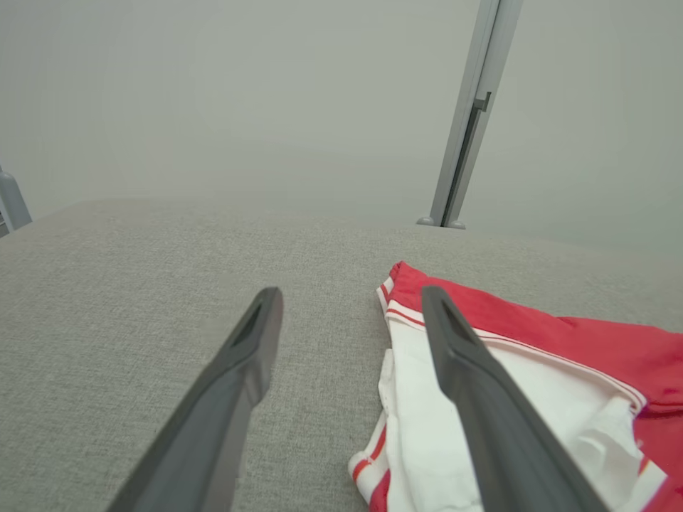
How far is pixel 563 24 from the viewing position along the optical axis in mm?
583

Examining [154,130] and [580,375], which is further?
[154,130]

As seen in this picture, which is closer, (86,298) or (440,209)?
(86,298)

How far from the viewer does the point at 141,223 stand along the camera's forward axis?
39.1 centimetres

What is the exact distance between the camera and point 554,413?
7.57 inches

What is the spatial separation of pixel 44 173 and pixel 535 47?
107.4 centimetres

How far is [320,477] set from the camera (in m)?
0.166

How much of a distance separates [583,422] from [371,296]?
164mm

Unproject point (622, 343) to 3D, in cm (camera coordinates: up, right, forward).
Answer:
(-6.5, 20.9, 24.1)

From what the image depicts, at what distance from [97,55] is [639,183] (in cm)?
112.5

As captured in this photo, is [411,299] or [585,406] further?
[411,299]

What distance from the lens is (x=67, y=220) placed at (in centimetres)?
39.9

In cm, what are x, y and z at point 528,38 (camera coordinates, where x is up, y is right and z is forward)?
(38.6, 33.2, 60.1)

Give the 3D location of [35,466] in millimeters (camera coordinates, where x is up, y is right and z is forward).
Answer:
(-102, -149, 164)

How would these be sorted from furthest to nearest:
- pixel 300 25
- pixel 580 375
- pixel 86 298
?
pixel 300 25, pixel 86 298, pixel 580 375

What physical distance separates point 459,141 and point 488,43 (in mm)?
175

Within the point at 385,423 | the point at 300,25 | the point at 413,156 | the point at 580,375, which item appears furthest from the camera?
the point at 413,156

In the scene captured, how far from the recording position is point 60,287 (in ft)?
0.920

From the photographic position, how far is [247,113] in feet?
2.356

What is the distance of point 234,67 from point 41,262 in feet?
1.702

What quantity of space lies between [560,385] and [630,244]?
77.3 cm

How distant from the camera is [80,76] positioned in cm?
71.2

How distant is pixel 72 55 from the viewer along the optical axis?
0.692 meters
